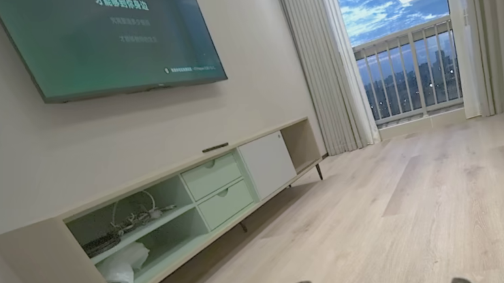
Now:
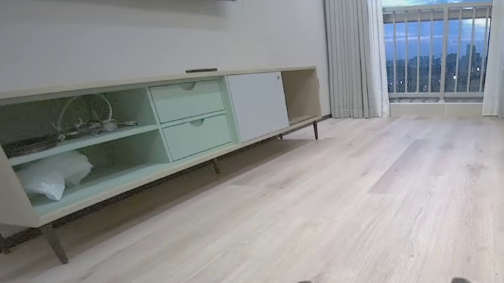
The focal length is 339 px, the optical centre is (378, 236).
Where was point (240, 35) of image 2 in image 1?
[236, 106]
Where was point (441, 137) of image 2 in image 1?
[434, 148]
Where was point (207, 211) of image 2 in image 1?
[249, 266]
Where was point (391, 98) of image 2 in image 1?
[379, 125]
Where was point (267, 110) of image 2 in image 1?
[276, 166]
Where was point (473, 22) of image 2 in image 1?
[437, 38]
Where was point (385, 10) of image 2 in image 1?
[355, 49]
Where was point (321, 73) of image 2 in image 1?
[311, 120]
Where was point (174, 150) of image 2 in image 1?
[210, 221]
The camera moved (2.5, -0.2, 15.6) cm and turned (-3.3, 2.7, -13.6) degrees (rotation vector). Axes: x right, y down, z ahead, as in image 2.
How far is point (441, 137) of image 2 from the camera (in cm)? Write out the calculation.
Match in image 1: (434, 148)
Lens distortion: small
Corrected for the turn = (434, 148) rotated by (3.3, -2.7, 13.6) degrees = (440, 142)
Shift in y = 142 - 137 = 5 px, too small to triangulate
Estimated depth ≈ 248.3 cm
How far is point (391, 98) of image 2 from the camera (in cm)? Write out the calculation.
Match in image 1: (379, 125)
Lens distortion: small
Corrected for the turn = (379, 125) rotated by (3.3, -2.7, 13.6) degrees = (392, 105)
Shift in y = 105 - 98 = 7 px, too small to triangulate
Estimated depth ≈ 352.6 cm
